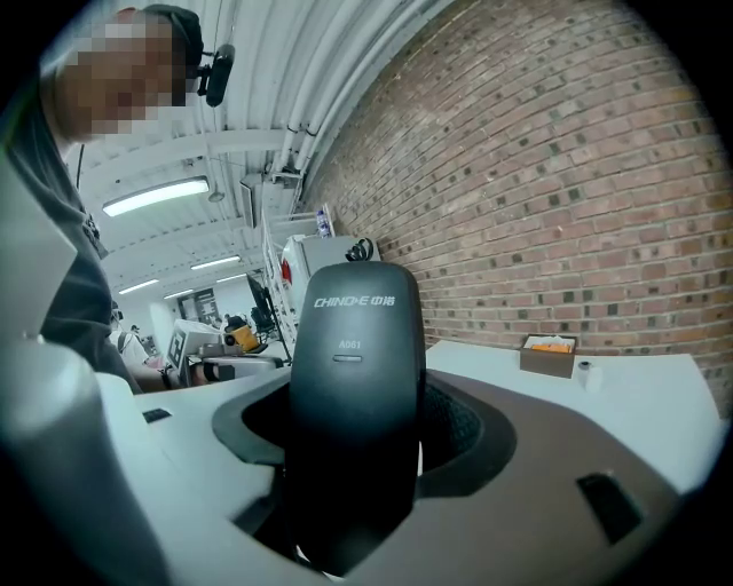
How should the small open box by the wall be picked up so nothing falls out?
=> Keep it level and hold it by its sides, because its top is open.
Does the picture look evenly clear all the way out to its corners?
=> No, the corners fade to black and the view is curved like a fisheye lens.
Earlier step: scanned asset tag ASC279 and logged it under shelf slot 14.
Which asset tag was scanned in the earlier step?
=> The asset tag scanned was ASC279.
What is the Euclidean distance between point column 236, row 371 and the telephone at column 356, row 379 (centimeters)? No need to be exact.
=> 17
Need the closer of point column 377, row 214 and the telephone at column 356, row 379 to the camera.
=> telephone at column 356, row 379
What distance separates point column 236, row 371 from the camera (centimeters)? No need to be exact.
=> 16
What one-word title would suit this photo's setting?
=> Workshop
